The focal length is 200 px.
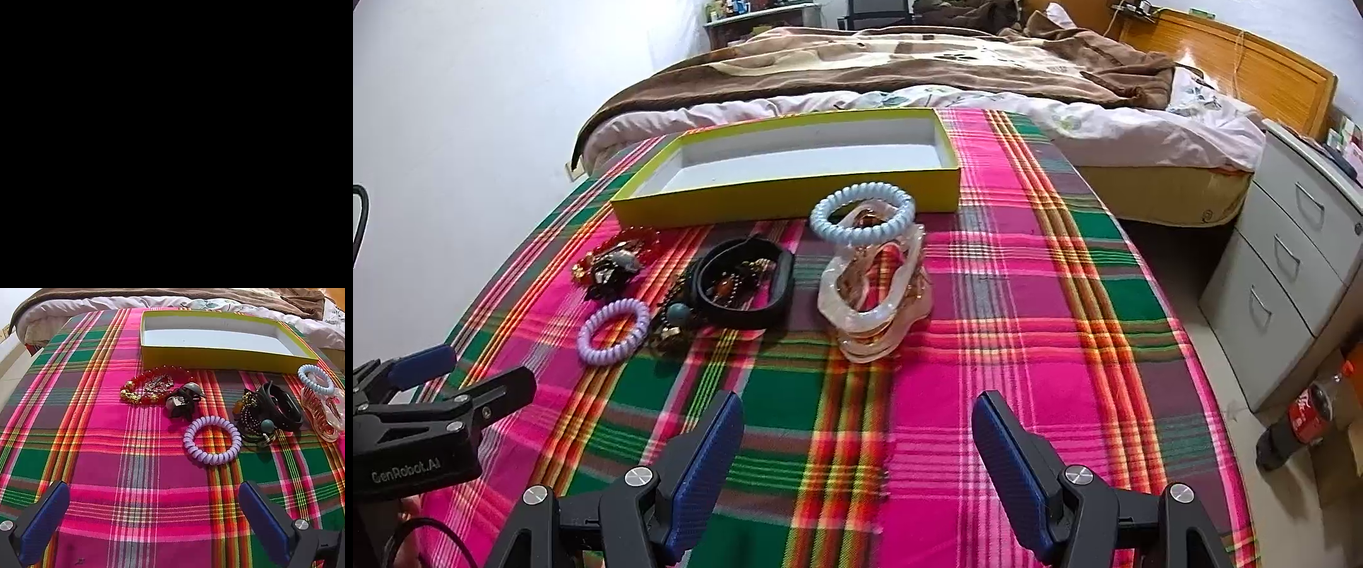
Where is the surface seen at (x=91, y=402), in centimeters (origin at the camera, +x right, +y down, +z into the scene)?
(-8.9, -2.8, 20.9)

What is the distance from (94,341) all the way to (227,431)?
260 millimetres

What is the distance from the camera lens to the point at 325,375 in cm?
20.5

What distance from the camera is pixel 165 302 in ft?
2.078

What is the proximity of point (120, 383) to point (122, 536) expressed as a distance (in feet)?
0.561

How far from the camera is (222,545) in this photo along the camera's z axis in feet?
0.412

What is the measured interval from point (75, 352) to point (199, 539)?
0.304 m

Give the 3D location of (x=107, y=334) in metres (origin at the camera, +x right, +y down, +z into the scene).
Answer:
(-0.114, -0.168, 0.322)

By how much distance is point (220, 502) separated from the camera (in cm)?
14.8

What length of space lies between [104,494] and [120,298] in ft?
2.424

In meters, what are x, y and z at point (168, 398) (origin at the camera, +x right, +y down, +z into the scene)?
(-0.004, -0.028, 0.198)

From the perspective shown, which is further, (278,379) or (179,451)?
(278,379)

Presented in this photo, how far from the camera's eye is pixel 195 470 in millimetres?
165

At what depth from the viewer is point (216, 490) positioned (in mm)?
154

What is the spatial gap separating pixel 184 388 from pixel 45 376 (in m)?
0.195

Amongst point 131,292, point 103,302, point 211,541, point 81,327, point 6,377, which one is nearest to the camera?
point 211,541

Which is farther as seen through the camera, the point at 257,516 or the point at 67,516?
the point at 67,516

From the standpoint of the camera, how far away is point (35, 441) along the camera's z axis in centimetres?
16.9

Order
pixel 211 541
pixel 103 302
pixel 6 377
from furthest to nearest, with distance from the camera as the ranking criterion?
1. pixel 6 377
2. pixel 103 302
3. pixel 211 541

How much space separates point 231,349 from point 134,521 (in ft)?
0.712

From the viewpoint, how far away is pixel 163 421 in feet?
0.647

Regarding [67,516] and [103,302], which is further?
[103,302]

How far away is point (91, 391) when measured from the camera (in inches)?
8.69
